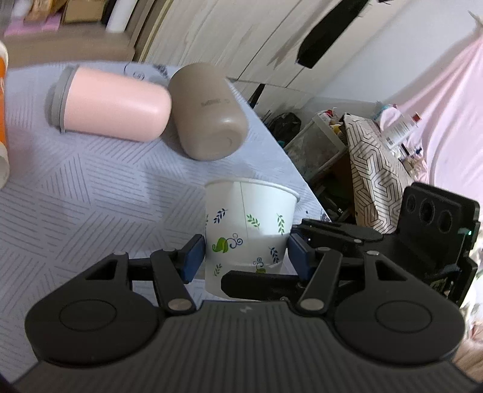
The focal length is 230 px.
Q: Tell me the width of the taupe cup seen at column 208, row 112 in the real world. Report lengths in mm. No need to be exact. Don't use digits.
A: sixty-nine millimetres
Q: I'd like the distance from the camera to the taupe cup seen at column 208, row 112. Report lengths in mm. No need to be exact. Don't use digits.
A: one hundred ninety-nine millimetres
Q: Is it the pink cup seen at column 114, row 105 or the patterned bag that's closer to the camera?
A: the pink cup
Q: I'd like to know which is nearer the camera: the white paper cup seen at column 247, row 229 or the pale lavender patterned cloth.
A: the white paper cup
